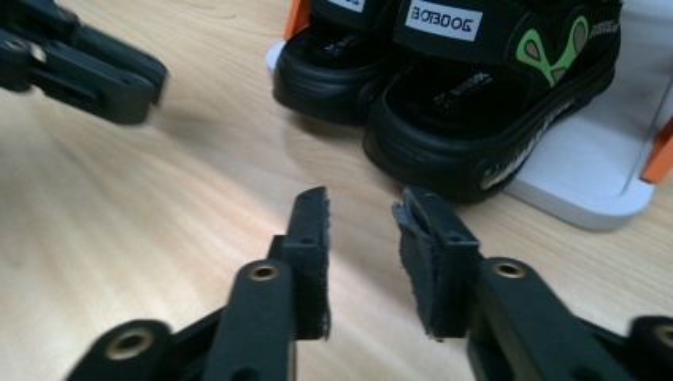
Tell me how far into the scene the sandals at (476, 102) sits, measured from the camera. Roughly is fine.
about 15 centimetres

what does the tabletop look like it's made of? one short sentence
It looks like light wood or a wood-grain laminate.

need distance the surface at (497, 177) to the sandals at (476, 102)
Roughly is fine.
about 3 centimetres

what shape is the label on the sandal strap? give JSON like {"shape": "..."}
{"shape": "rectangular"}

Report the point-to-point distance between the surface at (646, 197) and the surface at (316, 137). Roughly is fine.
about 17 centimetres

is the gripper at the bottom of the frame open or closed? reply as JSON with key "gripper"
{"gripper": "open"}

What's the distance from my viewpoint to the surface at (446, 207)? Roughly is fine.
about 9 centimetres

